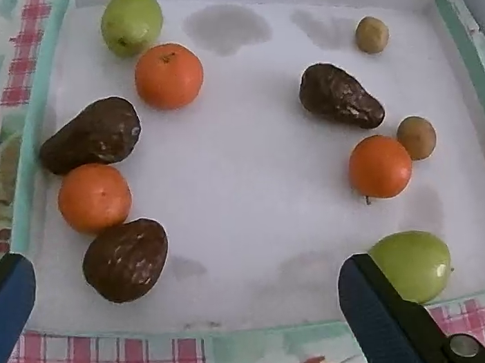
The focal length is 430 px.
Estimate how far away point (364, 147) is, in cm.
21.3
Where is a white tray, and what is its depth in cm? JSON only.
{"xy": [241, 176], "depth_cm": 23.0}
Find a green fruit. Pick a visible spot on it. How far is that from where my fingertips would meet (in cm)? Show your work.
Where the fingertips would meet: at (187, 261), depth ≈ 12.9 cm
Green fruit: at (130, 20), depth ≈ 24.3 cm
Ahead = object depth - fingertip depth = 24.3 - 12.9 = 11.4 cm
Right of the fingertips ≈ -3.3 cm
Down from the fingertips ≈ -11.0 cm
Distance = √(ahead² + right² + down²) = √(11.4² + (-3.3)² + (-11.0)²) = 16.2 cm
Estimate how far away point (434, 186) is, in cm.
22.6
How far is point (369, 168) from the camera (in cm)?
20.7
